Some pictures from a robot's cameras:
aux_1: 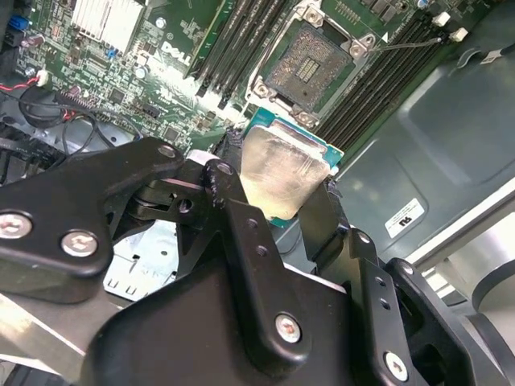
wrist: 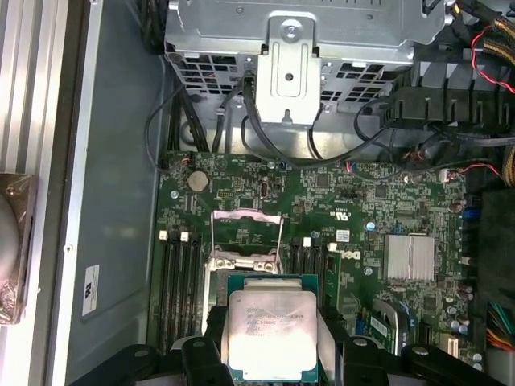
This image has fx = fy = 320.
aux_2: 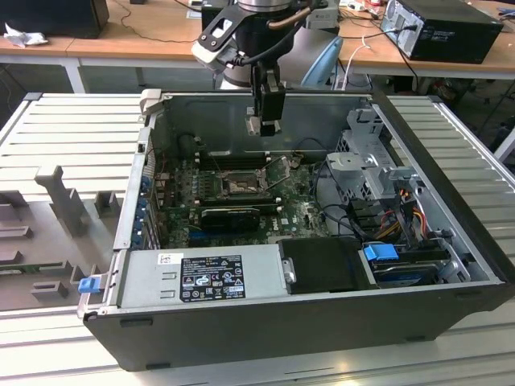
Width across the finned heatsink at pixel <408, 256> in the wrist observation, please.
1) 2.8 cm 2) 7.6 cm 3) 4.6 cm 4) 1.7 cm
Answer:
3)
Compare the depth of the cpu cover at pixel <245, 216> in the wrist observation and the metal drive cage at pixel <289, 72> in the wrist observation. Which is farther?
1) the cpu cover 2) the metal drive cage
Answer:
1)
